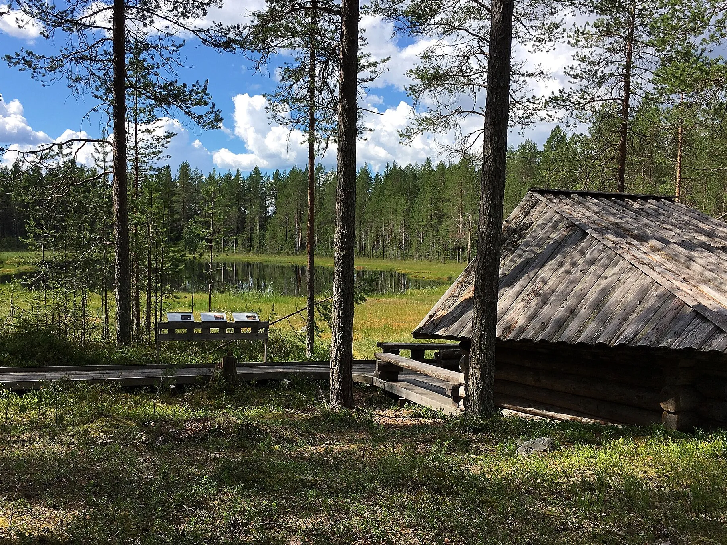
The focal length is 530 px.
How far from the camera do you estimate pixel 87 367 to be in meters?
12.8

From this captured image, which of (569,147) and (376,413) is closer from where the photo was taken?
(376,413)

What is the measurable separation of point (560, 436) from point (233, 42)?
13262 mm

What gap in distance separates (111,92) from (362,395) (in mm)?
11282

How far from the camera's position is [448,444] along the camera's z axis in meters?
7.80

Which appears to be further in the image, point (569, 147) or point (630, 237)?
point (569, 147)

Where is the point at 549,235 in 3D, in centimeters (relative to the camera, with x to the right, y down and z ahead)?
(427, -84, 1205)

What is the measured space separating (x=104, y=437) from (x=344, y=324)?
468cm

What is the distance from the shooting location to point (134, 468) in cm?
639

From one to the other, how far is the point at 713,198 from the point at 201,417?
172 ft

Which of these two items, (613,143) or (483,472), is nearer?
(483,472)

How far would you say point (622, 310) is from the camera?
9245 millimetres

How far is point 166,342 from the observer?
17.3 meters

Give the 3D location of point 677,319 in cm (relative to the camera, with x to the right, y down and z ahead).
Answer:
(505, 75, 846)

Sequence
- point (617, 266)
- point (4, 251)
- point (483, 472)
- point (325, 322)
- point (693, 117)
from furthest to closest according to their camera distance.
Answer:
point (4, 251), point (325, 322), point (693, 117), point (617, 266), point (483, 472)

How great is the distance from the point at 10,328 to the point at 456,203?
221 feet

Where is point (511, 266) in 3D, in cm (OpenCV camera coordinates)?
(334, -14, 1186)

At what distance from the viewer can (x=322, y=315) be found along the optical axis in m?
18.7

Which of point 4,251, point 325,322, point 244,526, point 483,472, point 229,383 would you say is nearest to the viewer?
point 244,526

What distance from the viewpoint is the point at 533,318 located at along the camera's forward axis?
1018 cm

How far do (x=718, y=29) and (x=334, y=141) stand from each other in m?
10.3

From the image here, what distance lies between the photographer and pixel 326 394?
1294cm

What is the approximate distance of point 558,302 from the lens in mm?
10260
